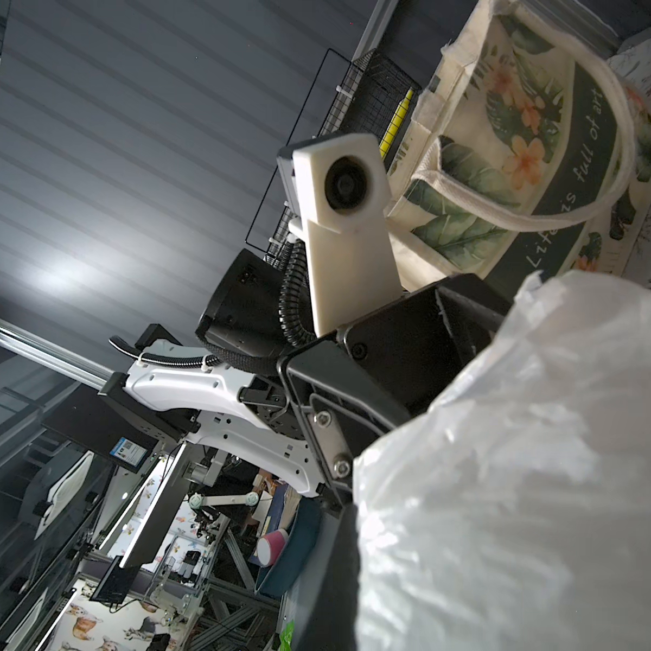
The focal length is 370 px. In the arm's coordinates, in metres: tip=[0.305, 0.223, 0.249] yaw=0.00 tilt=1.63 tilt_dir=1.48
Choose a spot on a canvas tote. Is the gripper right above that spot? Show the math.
Canvas tote: at (484, 102)
Where the gripper would land: right of the picture
Gap right in the picture ≈ 0.160 m, after correcting for the viewing angle (in raw pixels, the point is left of the landing spot)
Gap up in the picture ≈ 0.258 m
Picture right, in the arm's axes = (cos(yaw), sin(yaw)) = (cos(0.00), sin(0.00)) = (1.000, 0.000)
Picture up, in the arm's axes = (-sin(yaw), cos(yaw)) = (0.000, 1.000)
Move = gap right × picture right + gap up × picture up = 0.160 × (1.000, 0.000) + 0.258 × (0.000, 1.000) = (0.160, 0.258) m
Goal = tip + move = (0.305, 0.223) + (0.160, 0.258) = (0.465, 0.481) m
Distance to move = √(0.160² + 0.258²) = 0.304 m
Lined up (within 0.02 m)? 0.304 ≥ 0.02, so no
